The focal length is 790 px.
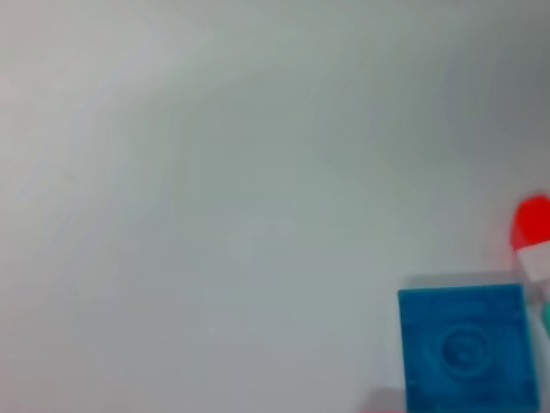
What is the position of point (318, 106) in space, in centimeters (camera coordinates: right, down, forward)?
(1.4, -3.2, 25.1)

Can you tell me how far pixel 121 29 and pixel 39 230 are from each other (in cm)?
7.7

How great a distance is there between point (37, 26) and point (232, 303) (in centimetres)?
13.0

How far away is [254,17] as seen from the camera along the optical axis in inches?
10.65

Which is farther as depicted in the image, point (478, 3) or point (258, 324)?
point (478, 3)

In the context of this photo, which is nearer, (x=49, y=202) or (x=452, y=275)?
(x=452, y=275)

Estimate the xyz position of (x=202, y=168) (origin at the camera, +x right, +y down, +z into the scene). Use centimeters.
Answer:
(-2.3, -1.2, 24.8)

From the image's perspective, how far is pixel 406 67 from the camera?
25.1 cm

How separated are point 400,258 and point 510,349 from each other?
0.135 ft

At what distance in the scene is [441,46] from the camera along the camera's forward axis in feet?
0.829

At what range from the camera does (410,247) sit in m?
0.225

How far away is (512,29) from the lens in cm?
25.1

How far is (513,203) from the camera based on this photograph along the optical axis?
225 mm

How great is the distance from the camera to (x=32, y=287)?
0.787 feet

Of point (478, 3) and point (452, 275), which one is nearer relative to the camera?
point (452, 275)

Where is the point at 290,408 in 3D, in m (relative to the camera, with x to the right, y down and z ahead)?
(0.004, 0.053, 0.211)

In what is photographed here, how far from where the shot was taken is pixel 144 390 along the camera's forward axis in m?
0.220

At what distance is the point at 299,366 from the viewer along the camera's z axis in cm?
21.6

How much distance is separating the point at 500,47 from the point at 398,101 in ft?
0.122

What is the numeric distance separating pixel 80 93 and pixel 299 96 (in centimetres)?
7.5
